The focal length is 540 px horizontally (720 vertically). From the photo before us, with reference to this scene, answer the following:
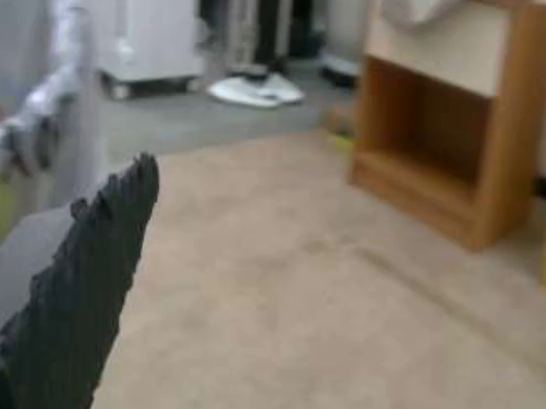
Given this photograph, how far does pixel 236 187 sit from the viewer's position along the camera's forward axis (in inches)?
54.56

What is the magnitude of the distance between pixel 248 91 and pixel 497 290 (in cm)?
119.6

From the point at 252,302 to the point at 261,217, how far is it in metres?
0.29

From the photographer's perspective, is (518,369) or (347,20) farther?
(347,20)

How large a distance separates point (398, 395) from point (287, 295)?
0.28 m

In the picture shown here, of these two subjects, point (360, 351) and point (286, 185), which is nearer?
point (360, 351)

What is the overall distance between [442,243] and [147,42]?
1.12m

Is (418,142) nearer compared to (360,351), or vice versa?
(360,351)

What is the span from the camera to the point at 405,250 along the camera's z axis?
1194mm

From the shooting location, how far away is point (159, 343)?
877mm

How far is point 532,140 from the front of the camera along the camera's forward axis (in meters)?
1.30

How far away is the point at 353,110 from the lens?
1849mm

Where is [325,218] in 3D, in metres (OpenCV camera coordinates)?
(0.129, 0.024, 1.294)

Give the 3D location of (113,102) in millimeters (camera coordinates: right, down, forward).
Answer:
(-502, -248, 1801)

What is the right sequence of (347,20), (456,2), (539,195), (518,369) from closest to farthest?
1. (518,369)
2. (456,2)
3. (539,195)
4. (347,20)

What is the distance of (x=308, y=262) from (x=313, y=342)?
0.22 meters

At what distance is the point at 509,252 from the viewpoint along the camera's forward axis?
48.41 inches

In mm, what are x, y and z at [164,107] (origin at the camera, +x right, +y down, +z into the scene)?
(-354, -245, 1845)

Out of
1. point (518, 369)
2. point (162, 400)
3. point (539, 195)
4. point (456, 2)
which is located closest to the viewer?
point (162, 400)

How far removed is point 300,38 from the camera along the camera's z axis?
2658 millimetres

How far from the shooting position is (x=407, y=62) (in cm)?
127.4

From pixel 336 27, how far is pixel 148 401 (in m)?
1.79

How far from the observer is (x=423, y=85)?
154.1 cm
